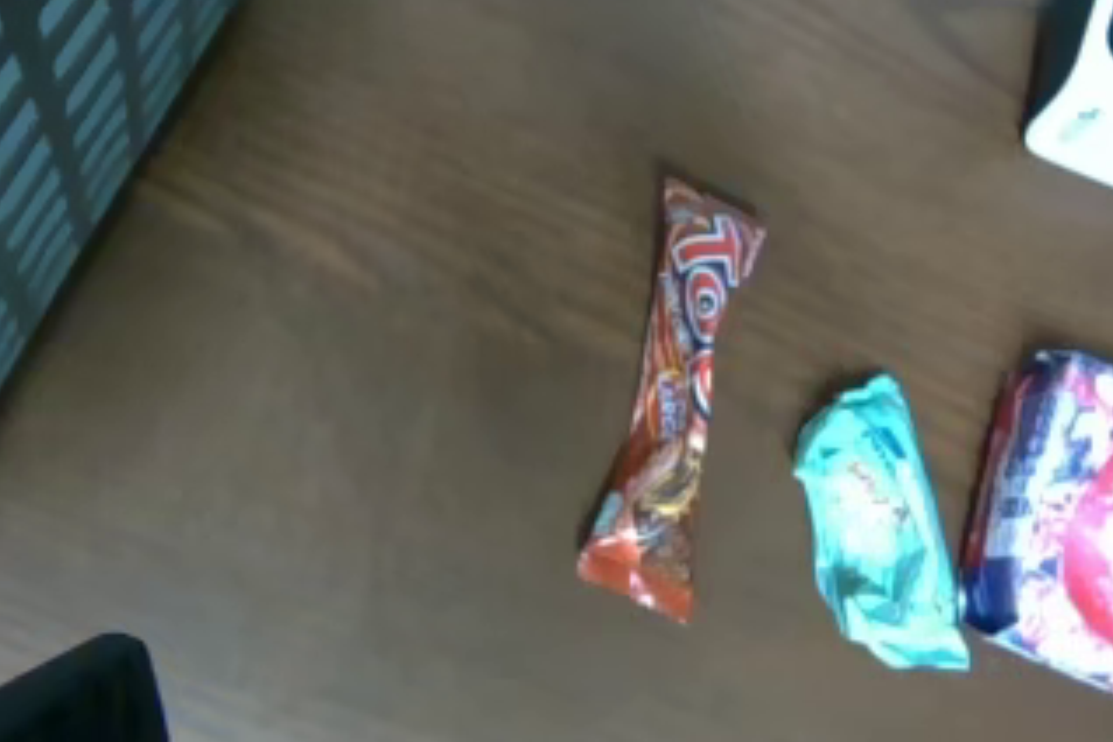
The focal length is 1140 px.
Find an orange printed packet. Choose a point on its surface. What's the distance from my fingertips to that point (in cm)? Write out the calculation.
Where the fingertips would meet: pixel (680, 704), depth ≈ 9.5 cm
Orange printed packet: pixel (635, 561), depth ≈ 44.3 cm
Forward = object depth − fingertip depth = 44.3 − 9.5 = 34.8 cm
Right of the fingertips ≈ -2.1 cm
Down from the fingertips ≈ 6.8 cm
Total distance = √(forward² + right² + down²) = √(34.8² + (-2.1)² + 6.8²) = 35.5 cm
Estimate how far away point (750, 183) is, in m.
0.53
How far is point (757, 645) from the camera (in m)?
0.46
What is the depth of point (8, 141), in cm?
28.1
